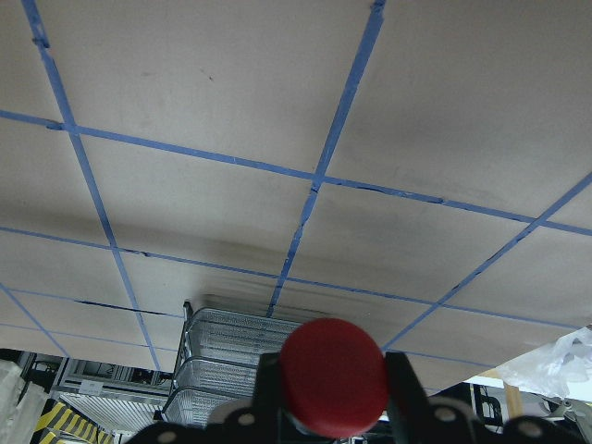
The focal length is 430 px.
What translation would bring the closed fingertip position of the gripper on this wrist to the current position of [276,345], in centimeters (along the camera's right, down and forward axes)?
(-5.4, 16.9, 64.0)

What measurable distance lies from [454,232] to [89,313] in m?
0.70

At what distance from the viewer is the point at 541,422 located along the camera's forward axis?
0.338 ft

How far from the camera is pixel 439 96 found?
0.33 meters

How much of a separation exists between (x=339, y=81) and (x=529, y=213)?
0.843ft

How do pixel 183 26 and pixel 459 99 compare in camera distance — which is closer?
pixel 183 26

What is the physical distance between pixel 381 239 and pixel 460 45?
0.851 ft

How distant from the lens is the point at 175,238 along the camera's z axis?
0.56m

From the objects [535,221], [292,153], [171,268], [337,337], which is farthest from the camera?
[171,268]

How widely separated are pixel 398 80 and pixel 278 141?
0.393 feet

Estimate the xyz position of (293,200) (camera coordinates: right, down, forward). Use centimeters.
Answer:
(-0.5, -2.6, 46.5)

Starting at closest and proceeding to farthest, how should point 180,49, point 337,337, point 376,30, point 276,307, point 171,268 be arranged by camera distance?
point 337,337
point 376,30
point 180,49
point 171,268
point 276,307

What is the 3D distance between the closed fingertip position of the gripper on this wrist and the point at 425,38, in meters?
0.24

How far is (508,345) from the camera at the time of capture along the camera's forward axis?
769 mm

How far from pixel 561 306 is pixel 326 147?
459 millimetres

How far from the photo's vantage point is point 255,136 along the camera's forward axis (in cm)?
39.1

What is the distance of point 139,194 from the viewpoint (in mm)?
486

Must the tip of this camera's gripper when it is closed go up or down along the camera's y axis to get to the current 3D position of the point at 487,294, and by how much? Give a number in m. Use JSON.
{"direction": "down", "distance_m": 0.043}

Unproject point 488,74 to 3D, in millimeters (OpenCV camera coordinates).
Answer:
(139, -109, 313)

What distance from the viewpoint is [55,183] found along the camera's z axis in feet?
1.59

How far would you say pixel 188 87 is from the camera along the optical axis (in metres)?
0.35

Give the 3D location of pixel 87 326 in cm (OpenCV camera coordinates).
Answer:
(-44.7, 21.7, 90.8)

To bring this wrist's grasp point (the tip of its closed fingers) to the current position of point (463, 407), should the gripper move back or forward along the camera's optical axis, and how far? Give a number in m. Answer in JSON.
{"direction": "back", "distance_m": 0.045}

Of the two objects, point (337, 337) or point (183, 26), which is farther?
point (183, 26)

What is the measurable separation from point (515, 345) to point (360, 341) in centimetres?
74.3

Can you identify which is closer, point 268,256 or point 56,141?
point 56,141

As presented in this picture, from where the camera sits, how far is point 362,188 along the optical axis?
1.440 feet
